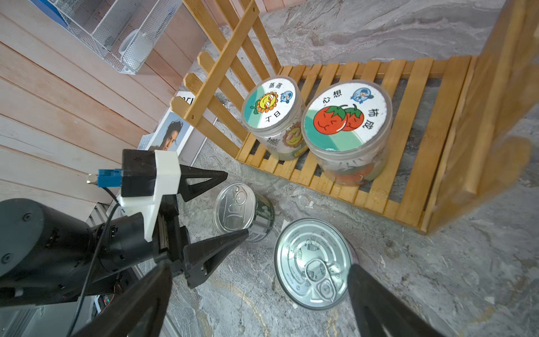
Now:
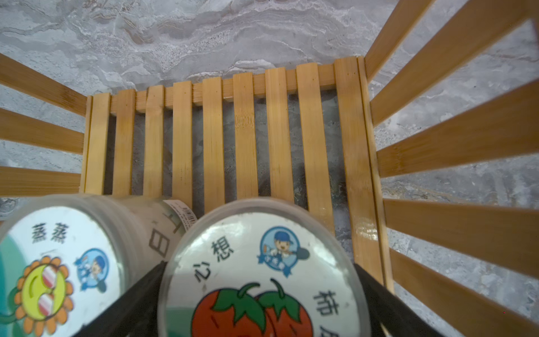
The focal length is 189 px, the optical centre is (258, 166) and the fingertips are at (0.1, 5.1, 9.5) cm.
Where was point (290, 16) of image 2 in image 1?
[427, 32]
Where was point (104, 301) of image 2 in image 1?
[287, 105]
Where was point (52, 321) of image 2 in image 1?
[267, 109]
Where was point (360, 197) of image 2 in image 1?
[432, 141]
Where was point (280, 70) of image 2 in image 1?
[402, 61]
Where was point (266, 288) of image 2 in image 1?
[349, 107]
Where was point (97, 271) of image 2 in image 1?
[287, 97]
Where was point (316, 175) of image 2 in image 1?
[402, 122]
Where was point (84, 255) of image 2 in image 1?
[284, 92]
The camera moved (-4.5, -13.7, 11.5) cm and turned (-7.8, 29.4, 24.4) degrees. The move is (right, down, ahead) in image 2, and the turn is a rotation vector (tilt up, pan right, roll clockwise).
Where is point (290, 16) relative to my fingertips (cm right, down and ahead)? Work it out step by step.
In image 1: (427, 32)
Lens distortion: small, but non-square pixels can throw off triangulation
Estimated depth ≈ 21.0 cm
Right of the camera ≈ 3.5 cm
Down from the camera ≈ -15.6 cm
Offset = (right, down, depth) - fingertips = (3.5, -15.6, 21.0) - (0.1, 5.1, 9.5) = (3.4, -20.7, 11.5) cm
Is that point where the fingertips would close? no
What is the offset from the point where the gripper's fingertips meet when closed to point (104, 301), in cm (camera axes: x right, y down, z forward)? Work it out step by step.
In image 1: (287, 105)
Lens distortion: small, but non-square pixels can throw off triangulation
Estimated depth ≈ 8.4 cm
Right of the camera ≈ -6.8 cm
Down from the camera ≈ 5.6 cm
Offset = (right, down, depth) - fingertips = (-6.8, 5.6, 8.4) - (0.1, 5.1, 9.5) = (-6.9, 0.5, -1.1) cm
Is that point where the fingertips would close? no
